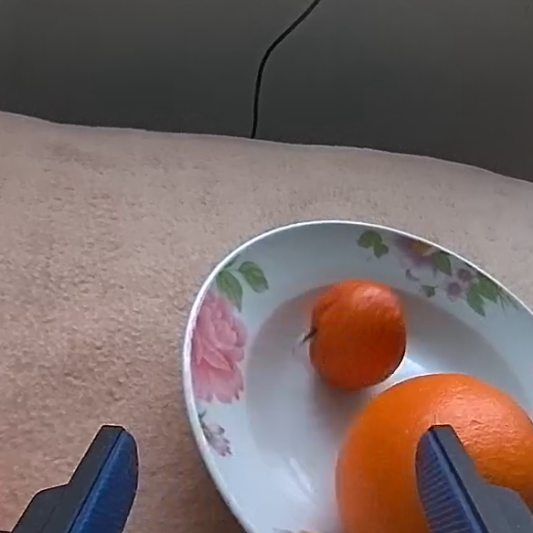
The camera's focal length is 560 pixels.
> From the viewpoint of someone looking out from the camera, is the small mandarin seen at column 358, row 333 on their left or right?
right
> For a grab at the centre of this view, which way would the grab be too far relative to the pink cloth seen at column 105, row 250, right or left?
right
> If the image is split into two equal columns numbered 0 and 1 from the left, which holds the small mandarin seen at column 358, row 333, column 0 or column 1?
column 1
